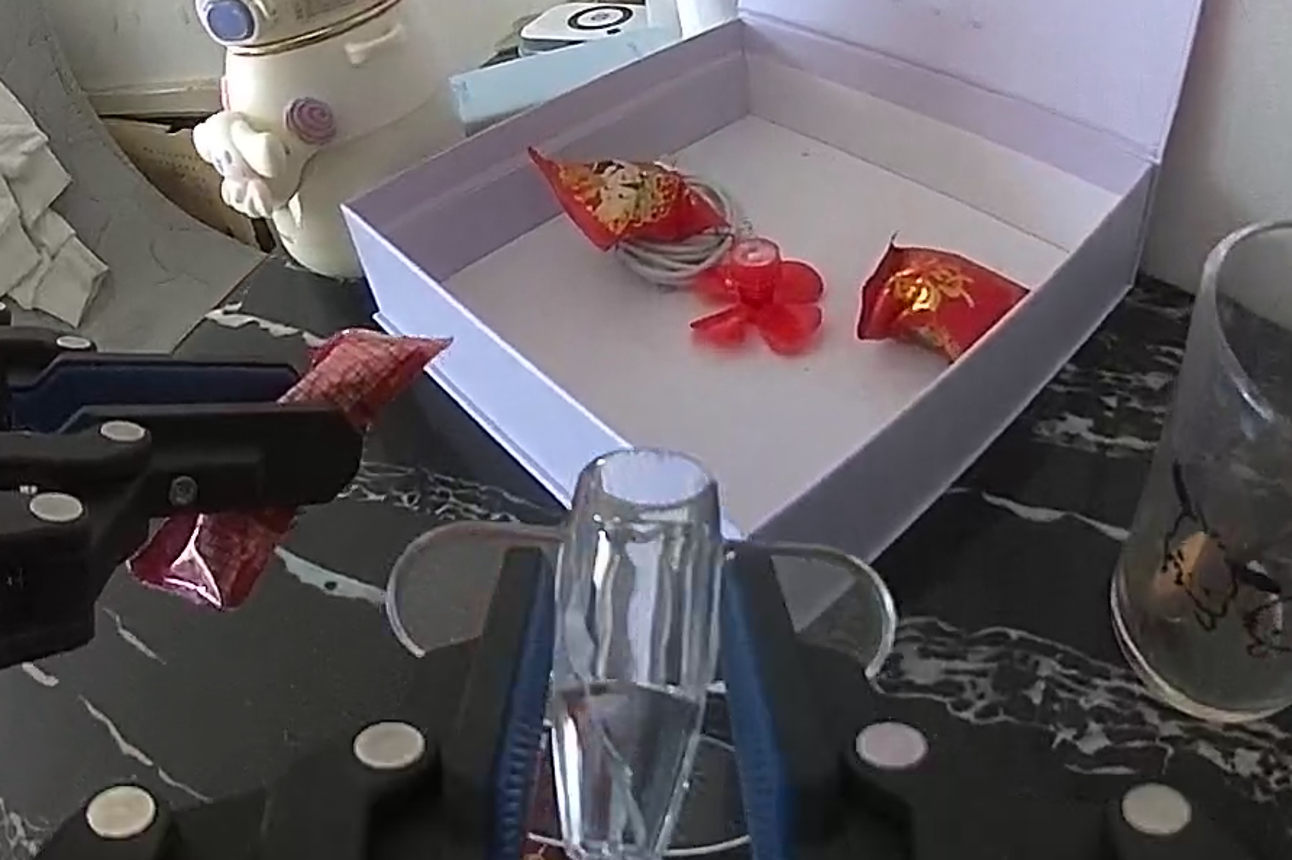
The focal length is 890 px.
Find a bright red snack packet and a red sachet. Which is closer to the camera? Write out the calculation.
Bright red snack packet: pixel (616, 204), depth: about 33.1 cm
Red sachet: pixel (929, 296), depth: about 28.1 cm
Comparison: 28.1 < 33.1
Closer: red sachet
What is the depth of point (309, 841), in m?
0.07
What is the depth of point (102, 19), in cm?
91.3
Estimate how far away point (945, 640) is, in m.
0.23
